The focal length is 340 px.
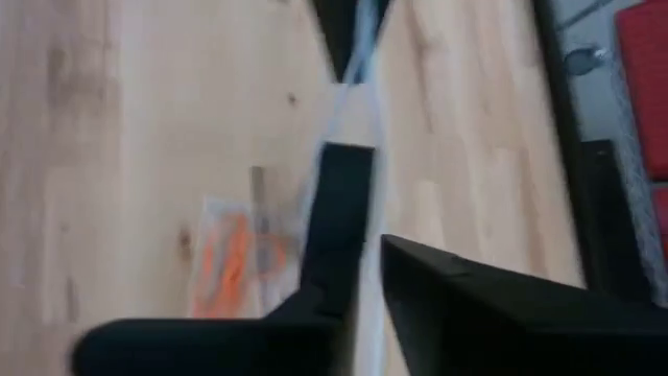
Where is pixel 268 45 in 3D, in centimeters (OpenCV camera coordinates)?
(-5.8, -12.5, 29.1)

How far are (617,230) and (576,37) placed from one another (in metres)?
1.063

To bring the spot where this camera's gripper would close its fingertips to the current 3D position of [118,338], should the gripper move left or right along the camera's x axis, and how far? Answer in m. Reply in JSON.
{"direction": "left", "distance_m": 0.033}

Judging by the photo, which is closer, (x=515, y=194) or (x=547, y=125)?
(x=515, y=194)

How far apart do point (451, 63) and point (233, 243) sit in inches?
11.43

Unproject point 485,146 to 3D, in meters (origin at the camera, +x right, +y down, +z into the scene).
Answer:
(0.161, -0.046, 0.361)

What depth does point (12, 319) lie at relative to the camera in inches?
7.93

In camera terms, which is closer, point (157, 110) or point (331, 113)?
point (157, 110)

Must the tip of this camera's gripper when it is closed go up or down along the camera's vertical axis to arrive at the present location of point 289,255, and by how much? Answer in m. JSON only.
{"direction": "down", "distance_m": 0.033}

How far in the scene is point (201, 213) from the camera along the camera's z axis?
24.9 centimetres

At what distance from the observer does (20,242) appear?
8.22 inches

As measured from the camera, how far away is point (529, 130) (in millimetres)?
390

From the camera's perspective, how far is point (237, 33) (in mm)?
283

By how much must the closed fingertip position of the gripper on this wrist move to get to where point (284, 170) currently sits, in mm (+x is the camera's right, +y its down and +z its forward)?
(-53, -34, 168)

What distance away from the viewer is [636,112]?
103.5 cm

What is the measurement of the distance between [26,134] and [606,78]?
145.0 centimetres

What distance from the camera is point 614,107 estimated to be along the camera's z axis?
1.081m

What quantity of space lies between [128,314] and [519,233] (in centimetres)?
36.1

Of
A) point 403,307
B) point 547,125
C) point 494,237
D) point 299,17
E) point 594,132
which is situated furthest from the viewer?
point 594,132

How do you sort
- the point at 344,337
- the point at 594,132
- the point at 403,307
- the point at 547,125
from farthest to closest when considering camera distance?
the point at 594,132, the point at 547,125, the point at 403,307, the point at 344,337

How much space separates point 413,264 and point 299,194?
20.5 centimetres

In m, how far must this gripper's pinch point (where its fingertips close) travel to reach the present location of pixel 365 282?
0.187

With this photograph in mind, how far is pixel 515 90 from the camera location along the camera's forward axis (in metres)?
0.392

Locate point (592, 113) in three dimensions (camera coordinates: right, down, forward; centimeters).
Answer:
(113.3, -33.7, 147.6)

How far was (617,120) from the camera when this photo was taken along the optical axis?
107.4 cm

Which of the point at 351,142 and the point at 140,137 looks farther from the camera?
the point at 351,142

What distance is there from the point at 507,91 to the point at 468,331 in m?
0.405
